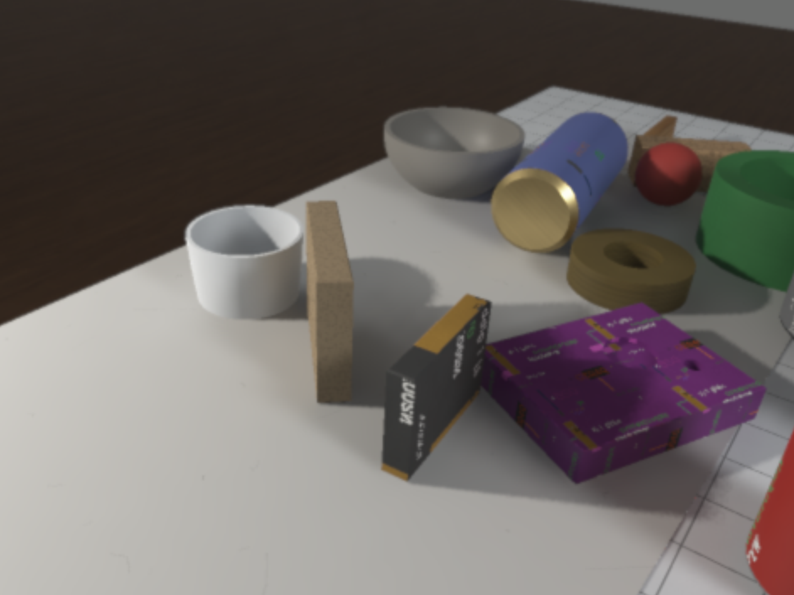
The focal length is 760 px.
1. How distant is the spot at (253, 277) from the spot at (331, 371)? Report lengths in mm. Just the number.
77
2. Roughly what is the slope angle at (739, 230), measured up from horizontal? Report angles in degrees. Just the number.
90
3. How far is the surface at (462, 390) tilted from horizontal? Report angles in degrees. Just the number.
90
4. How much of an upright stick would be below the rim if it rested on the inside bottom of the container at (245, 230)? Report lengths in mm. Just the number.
34
